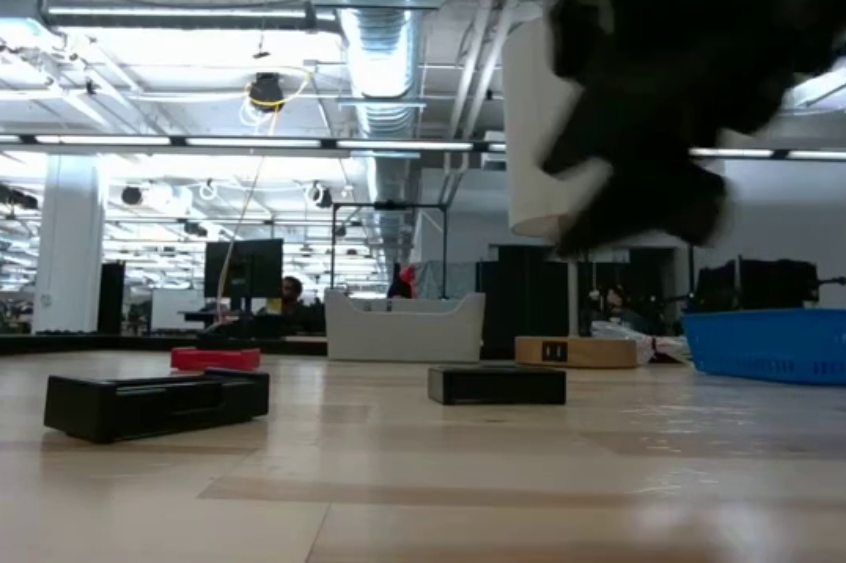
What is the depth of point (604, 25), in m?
0.240
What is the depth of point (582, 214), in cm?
22.8
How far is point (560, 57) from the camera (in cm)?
26.8
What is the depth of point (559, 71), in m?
0.270
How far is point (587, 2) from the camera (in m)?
0.235
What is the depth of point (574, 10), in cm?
24.1
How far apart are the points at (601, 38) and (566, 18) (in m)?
0.019
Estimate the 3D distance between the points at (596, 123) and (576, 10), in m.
0.099
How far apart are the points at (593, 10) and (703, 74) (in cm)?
9.3
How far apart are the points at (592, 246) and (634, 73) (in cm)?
7.0
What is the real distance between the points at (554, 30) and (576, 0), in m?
0.021
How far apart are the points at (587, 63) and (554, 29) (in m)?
0.025
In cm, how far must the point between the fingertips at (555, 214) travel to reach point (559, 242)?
2.4
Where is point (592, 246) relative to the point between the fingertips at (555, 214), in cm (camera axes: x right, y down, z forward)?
2.0, 1.1, 1.5
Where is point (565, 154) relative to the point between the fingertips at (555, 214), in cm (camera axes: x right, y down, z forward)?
-0.5, -1.8, -2.4
